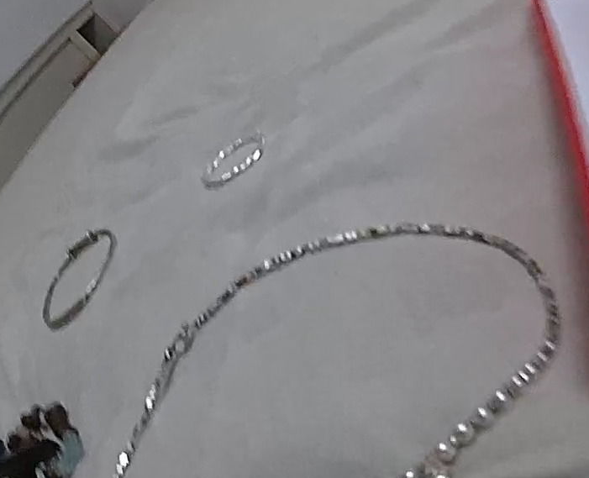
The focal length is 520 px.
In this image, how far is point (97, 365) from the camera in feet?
0.735

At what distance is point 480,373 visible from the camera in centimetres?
11.5

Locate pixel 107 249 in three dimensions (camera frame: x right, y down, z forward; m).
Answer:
(-0.112, 0.003, 0.299)

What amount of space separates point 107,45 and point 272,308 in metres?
2.145

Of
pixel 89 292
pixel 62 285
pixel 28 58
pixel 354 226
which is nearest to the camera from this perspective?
pixel 354 226

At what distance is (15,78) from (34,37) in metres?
0.208

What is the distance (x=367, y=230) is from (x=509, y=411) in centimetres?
8.2

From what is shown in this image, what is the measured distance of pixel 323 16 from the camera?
1.143ft

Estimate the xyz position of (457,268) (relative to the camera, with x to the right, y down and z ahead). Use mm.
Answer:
(46, 7, 140)

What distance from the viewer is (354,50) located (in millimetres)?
276

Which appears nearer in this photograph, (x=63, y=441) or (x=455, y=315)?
(x=455, y=315)

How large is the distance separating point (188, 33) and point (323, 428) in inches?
22.90

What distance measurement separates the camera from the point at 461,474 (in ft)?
0.332

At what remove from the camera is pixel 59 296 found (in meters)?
0.306

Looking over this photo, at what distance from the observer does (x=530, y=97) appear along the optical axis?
0.561ft

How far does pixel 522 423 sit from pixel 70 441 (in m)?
0.186

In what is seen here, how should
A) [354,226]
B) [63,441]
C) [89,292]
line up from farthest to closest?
1. [89,292]
2. [63,441]
3. [354,226]

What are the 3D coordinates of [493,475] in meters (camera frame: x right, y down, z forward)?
(0.043, 0.050, 0.097)

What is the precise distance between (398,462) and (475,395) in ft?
0.081

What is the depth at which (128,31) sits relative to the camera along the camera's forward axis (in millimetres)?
1150

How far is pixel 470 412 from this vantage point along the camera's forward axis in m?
0.110

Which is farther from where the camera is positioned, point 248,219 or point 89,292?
point 89,292

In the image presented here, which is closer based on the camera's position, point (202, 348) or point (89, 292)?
point (202, 348)
